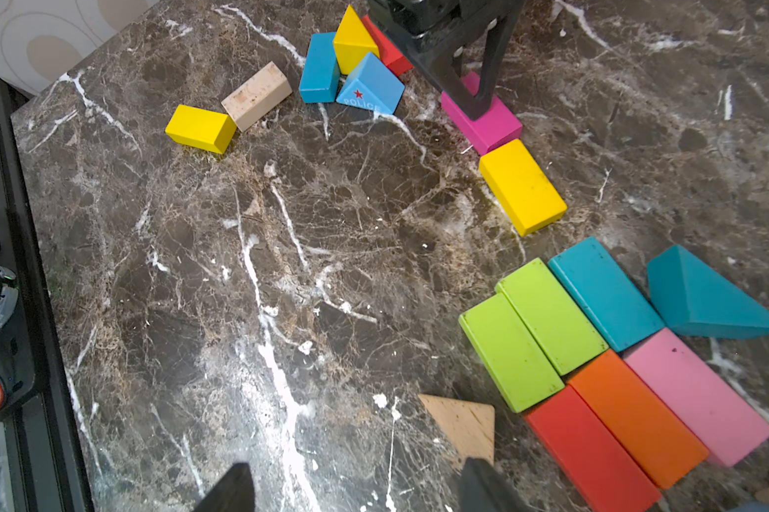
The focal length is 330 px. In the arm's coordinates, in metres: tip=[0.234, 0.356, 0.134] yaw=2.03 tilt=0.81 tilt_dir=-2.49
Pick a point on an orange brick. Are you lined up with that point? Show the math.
Orange brick: pixel (639, 418)
Going straight down, the gripper lands at: (399, 442)
Gap right in the picture ~ 0.126 m
Gap up in the picture ~ 0.014 m
Picture right, in the arm's axes = (cos(yaw), sin(yaw)) = (cos(2.03), sin(2.03)) = (-0.443, 0.896)
Picture up, in the arm's axes = (-sin(yaw), cos(yaw)) = (-0.896, -0.443)
Move = gap right * picture right + gap up * picture up = 0.126 * (-0.443, 0.896) + 0.014 * (-0.896, -0.443) = (-0.068, 0.107) m
Goal = tip + move = (0.234, 0.356) + (-0.068, 0.107) = (0.166, 0.463) m
Distance to move = sqrt((-0.068)**2 + 0.107**2) = 0.127 m
Lined up (within 0.02 m)? 0.127 >= 0.02, so no
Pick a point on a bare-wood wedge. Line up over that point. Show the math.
Bare-wood wedge: pixel (464, 420)
Going straight down, the gripper lands at: (399, 442)
Gap right in the picture ~ 0.037 m
Gap up in the picture ~ 0.013 m
Picture right, in the arm's axes = (cos(yaw), sin(yaw)) = (cos(2.03), sin(2.03)) = (-0.443, 0.896)
Picture up, in the arm's axes = (-sin(yaw), cos(yaw)) = (-0.896, -0.443)
Move = gap right * picture right + gap up * picture up = 0.037 * (-0.443, 0.896) + 0.013 * (-0.896, -0.443) = (-0.028, 0.027) m
Goal = tip + move = (0.234, 0.356) + (-0.028, 0.027) = (0.206, 0.383) m
Distance to move = sqrt((-0.028)**2 + 0.027**2) = 0.039 m
Lined up before moving (within 0.02 m)? 0.039 >= 0.02, so no
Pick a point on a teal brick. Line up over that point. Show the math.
Teal brick: pixel (605, 291)
Going straight down, the gripper lands at: (399, 442)
Gap right in the picture ~ 0.124 m
Gap up in the picture ~ 0.078 m
Picture right, in the arm's axes = (cos(yaw), sin(yaw)) = (cos(2.03), sin(2.03)) = (-0.443, 0.896)
Picture up, in the arm's axes = (-sin(yaw), cos(yaw)) = (-0.896, -0.443)
Move = gap right * picture right + gap up * picture up = 0.124 * (-0.443, 0.896) + 0.078 * (-0.896, -0.443) = (-0.125, 0.077) m
Goal = tip + move = (0.234, 0.356) + (-0.125, 0.077) = (0.109, 0.433) m
Distance to move = sqrt((-0.125)**2 + 0.077**2) = 0.147 m
Lined up before moving (within 0.02 m)? 0.147 >= 0.02, so no
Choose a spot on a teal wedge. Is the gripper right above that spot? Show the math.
Teal wedge: pixel (702, 301)
Going straight down, the gripper lands at: (399, 442)
Gap right in the picture ~ 0.158 m
Gap up in the picture ~ 0.066 m
Picture right, in the arm's axes = (cos(yaw), sin(yaw)) = (cos(2.03), sin(2.03)) = (-0.443, 0.896)
Picture up, in the arm's axes = (-sin(yaw), cos(yaw)) = (-0.896, -0.443)
Move = gap right * picture right + gap up * picture up = 0.158 * (-0.443, 0.896) + 0.066 * (-0.896, -0.443) = (-0.129, 0.112) m
Goal = tip + move = (0.234, 0.356) + (-0.129, 0.112) = (0.105, 0.468) m
Distance to move = sqrt((-0.129)**2 + 0.112**2) = 0.171 m
Lined up (within 0.02 m)? 0.171 >= 0.02, so no
